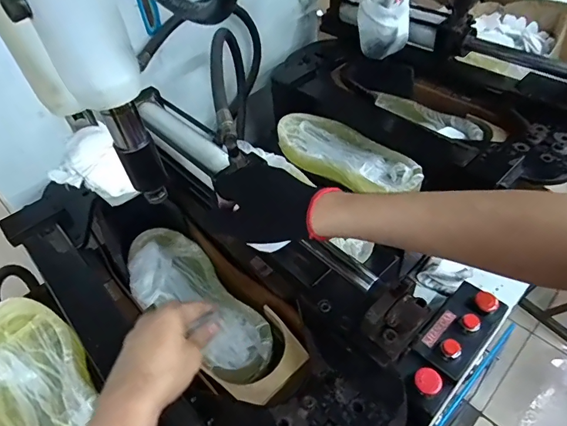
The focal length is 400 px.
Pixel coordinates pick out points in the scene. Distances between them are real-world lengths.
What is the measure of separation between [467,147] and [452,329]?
11.53 inches

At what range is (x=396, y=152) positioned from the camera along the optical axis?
684 millimetres

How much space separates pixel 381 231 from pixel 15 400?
481 mm

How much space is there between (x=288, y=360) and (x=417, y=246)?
0.233m

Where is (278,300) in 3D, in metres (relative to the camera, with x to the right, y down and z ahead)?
(-0.006, 0.116, 0.528)

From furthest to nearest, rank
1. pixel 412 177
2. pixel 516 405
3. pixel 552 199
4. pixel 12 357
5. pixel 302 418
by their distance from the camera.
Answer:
pixel 516 405
pixel 412 177
pixel 12 357
pixel 302 418
pixel 552 199

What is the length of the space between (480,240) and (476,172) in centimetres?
34.1

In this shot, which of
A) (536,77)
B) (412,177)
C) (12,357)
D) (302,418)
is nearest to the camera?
(302,418)

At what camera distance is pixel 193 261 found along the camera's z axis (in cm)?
62.4

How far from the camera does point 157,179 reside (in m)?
0.392

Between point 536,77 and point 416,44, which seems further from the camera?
point 416,44

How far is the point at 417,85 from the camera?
0.836 meters

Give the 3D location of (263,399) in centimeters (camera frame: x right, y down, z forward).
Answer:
(-2.2, 20.8, 44.5)

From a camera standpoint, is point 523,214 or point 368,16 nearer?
point 523,214

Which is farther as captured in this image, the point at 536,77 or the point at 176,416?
the point at 536,77

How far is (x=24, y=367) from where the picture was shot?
0.503m

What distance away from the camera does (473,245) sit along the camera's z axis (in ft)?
0.994

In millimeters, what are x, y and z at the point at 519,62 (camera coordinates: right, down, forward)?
(421, -268, 713)

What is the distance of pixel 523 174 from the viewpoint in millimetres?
598

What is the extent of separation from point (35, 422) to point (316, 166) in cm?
53.6

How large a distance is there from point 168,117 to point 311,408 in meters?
0.466

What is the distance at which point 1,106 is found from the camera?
1.998 ft

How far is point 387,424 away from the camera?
387 millimetres
